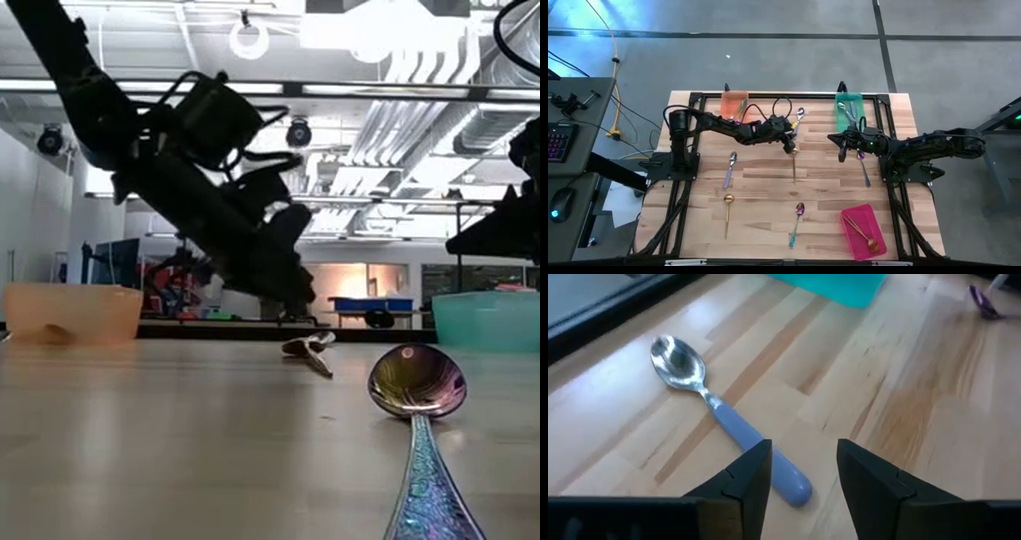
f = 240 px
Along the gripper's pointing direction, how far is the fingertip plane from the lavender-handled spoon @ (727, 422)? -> around 2.2 inches
